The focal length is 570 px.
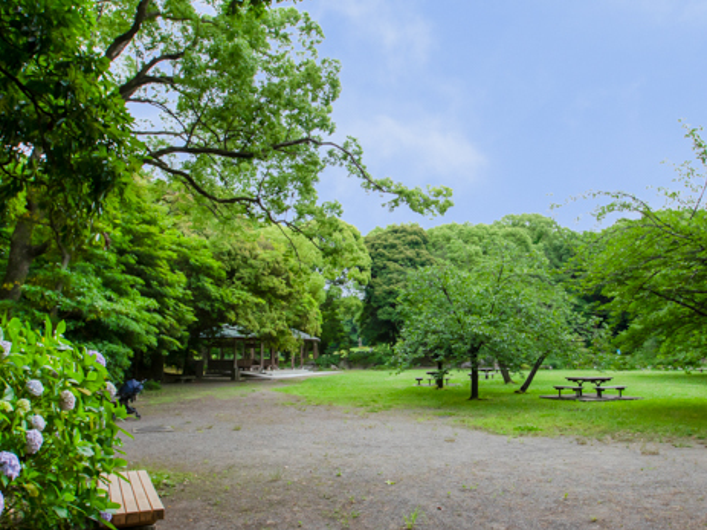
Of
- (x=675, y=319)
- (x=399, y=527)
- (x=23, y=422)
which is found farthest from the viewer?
(x=675, y=319)

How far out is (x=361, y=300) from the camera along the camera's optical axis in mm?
43058

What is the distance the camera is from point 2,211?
402 centimetres

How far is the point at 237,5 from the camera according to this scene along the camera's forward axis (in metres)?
4.77

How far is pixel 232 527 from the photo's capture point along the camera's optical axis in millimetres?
4300

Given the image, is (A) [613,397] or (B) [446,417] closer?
(B) [446,417]

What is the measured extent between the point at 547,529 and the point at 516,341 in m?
9.58

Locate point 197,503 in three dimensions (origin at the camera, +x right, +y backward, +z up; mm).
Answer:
(-1372, -5000, -2116)

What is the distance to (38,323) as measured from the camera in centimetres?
1020

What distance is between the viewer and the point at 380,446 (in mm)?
7829

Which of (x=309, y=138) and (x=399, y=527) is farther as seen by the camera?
(x=309, y=138)

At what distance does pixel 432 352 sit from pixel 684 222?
6474mm

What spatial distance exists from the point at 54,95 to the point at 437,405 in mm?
11906

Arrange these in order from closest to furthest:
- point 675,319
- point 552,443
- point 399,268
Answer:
point 552,443
point 675,319
point 399,268

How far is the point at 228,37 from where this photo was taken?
9.86 meters

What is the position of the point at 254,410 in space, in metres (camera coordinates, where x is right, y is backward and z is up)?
(-2.24, -12.89, -3.32)

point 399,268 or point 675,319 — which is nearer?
point 675,319

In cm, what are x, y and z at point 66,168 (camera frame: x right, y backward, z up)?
(-155, -315, 52)

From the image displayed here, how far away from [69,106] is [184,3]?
7828 mm

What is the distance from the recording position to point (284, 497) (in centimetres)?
516

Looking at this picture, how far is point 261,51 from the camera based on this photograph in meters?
11.0

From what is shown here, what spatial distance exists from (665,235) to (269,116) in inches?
300

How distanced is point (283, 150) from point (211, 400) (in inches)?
296
